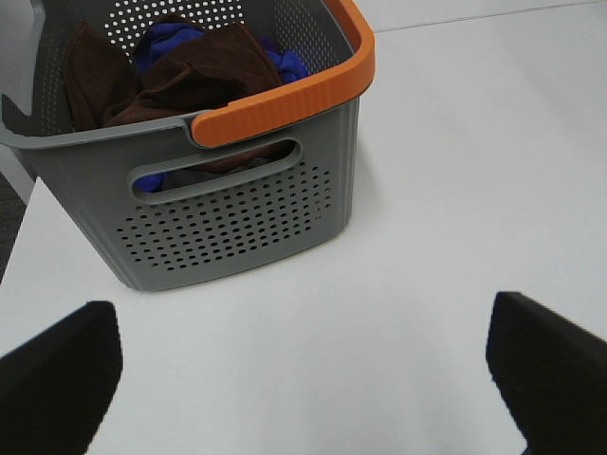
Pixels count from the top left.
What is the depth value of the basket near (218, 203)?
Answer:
~35.0 centimeters.
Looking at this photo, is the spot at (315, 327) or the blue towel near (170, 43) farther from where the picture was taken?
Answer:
The blue towel near (170, 43).
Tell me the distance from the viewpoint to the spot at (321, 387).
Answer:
~35.7 centimeters.
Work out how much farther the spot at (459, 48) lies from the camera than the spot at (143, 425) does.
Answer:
~30.7 centimeters.
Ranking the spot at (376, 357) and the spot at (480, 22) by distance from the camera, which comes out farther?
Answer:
The spot at (480, 22).
